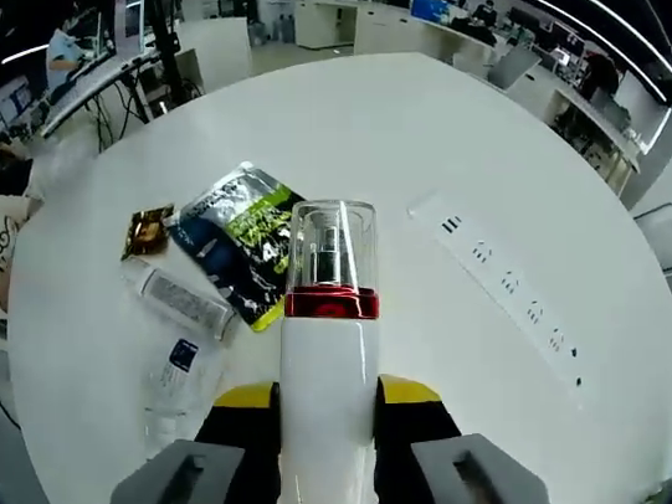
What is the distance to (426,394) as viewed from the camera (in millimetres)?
83

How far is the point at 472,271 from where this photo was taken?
0.221m

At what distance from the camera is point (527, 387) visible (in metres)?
0.162

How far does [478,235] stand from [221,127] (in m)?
0.367

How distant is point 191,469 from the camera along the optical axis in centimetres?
4.2

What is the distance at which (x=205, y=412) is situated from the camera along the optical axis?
5.78 inches

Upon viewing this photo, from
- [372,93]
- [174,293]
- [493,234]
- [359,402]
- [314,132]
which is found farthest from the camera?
[372,93]

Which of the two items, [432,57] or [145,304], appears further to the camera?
[432,57]

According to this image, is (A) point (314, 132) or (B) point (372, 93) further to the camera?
(B) point (372, 93)

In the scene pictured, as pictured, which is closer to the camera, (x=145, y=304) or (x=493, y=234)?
(x=145, y=304)

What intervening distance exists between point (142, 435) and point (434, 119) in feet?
1.749

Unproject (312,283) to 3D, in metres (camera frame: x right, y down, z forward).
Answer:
(-0.009, 0.012, 0.098)

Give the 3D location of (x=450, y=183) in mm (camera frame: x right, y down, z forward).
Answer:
(134, -82, 282)

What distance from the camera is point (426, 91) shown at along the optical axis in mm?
436

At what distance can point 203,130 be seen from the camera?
0.328m

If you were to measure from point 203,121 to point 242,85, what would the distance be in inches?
5.80

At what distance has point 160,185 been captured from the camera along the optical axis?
267 mm

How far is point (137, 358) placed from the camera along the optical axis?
161mm

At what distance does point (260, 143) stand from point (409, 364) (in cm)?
29.8

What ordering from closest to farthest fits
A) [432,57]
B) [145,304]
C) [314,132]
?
[145,304]
[314,132]
[432,57]

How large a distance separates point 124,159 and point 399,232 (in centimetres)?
42.5

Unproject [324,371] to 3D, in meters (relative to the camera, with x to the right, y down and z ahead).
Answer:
(-0.004, 0.042, 0.086)

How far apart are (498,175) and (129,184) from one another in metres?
0.507
